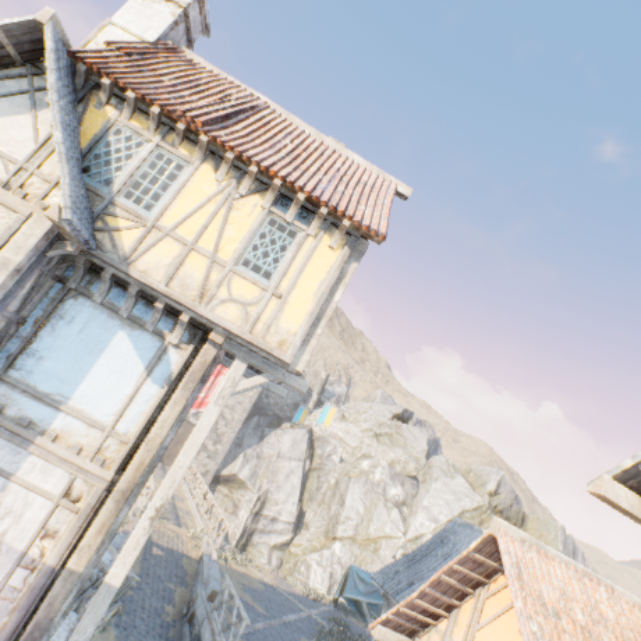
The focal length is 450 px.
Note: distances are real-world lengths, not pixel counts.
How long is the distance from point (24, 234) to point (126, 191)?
71.1 inches

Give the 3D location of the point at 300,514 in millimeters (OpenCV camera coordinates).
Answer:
(-1711, 16895, 41044)

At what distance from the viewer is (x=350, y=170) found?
11005mm

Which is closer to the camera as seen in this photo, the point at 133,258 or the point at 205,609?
the point at 133,258

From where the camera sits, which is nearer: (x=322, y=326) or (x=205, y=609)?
(x=322, y=326)

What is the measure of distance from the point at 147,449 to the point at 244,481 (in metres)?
36.1

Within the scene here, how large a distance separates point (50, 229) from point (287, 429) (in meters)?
40.2

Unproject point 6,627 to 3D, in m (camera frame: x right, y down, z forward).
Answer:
(-4.57, 4.43, 7.08)

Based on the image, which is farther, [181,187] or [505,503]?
[505,503]

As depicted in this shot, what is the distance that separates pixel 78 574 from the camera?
725cm

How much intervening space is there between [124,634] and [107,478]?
10753 millimetres

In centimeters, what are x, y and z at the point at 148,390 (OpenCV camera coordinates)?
(-302, 120, 810)

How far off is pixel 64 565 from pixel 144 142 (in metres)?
7.41

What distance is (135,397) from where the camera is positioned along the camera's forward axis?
804 cm

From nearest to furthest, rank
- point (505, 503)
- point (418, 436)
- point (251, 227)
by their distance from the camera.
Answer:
point (251, 227) → point (505, 503) → point (418, 436)

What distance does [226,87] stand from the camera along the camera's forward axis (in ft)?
34.6

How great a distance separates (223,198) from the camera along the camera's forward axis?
27.6 ft

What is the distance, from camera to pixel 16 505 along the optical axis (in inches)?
291

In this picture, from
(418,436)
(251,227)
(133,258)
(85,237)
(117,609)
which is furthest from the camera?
(418,436)

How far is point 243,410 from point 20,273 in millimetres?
36913

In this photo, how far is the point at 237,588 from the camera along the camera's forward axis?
2000 centimetres

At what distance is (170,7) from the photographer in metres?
10.9

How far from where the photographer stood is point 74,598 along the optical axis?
952cm
